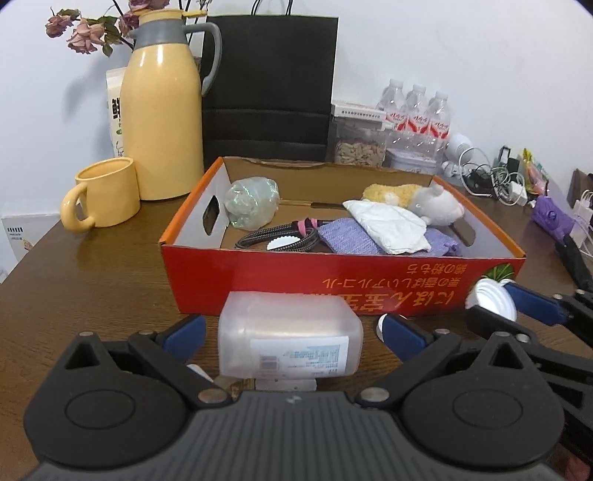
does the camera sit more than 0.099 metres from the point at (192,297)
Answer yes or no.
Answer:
yes
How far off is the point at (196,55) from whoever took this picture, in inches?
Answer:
18.4 inches
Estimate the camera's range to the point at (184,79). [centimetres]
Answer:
33.2 centimetres
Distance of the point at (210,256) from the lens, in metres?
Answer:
0.180 metres
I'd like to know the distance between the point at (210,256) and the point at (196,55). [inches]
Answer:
21.1 inches
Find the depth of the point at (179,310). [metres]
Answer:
0.217 metres
